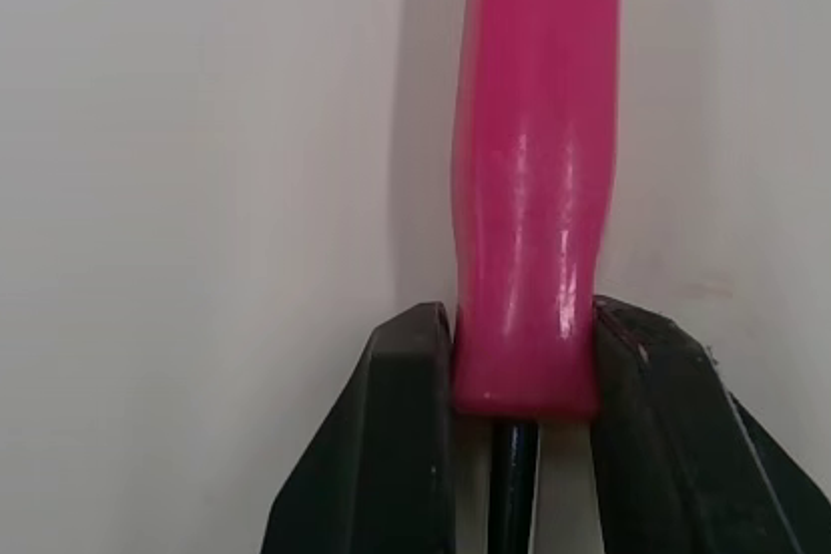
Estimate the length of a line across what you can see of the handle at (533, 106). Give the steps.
Actual span ≈ 1.9 cm
Edges: (459, 104), (616, 110)
Apparent span = √((616 - 459)² + (110 - 104)²) = 157 px
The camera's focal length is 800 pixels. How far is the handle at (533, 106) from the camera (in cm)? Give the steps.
Distance from the camera = focal length × actual span / apparent span = 800 × 1.9 / 157 = 9.7 cm
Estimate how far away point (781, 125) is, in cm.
12.0
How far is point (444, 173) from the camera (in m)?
0.114
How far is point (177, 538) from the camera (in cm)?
9.6
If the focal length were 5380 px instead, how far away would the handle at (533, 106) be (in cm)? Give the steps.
Distance from the camera = focal length × actual span / apparent span = 5380 × 1.9 / 157 = 65.1 cm
